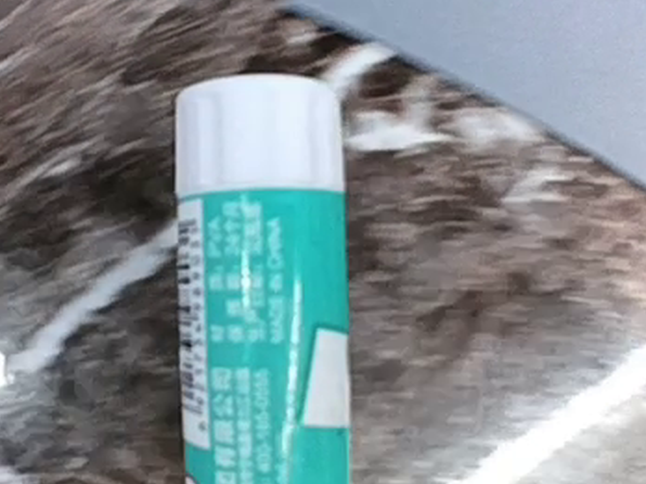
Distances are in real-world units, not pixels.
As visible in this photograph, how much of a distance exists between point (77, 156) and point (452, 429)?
9.6 centimetres

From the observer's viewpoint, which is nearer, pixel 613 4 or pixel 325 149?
pixel 325 149

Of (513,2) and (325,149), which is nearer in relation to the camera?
(325,149)

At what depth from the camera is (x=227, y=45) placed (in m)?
0.13

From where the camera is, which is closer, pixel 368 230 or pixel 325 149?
pixel 325 149

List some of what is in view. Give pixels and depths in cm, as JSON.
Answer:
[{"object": "white-and-green glue stick", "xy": [262, 332], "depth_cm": 7.6}]

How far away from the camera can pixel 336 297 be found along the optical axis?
81 mm

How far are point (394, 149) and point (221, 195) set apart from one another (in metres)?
0.06

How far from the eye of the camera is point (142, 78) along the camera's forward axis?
0.418 ft

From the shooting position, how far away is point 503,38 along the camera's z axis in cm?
13.6

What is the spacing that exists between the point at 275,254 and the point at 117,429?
64 mm

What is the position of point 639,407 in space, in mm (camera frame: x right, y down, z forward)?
(74, 38, 133)

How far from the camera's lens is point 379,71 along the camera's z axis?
13.5 cm

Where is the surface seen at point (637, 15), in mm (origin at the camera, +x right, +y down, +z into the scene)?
(78, -54, 137)

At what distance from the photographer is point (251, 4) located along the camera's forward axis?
5.24 inches

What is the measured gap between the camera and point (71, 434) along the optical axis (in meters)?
0.12

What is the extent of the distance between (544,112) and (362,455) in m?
0.08

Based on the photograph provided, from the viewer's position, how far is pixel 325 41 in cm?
13.4
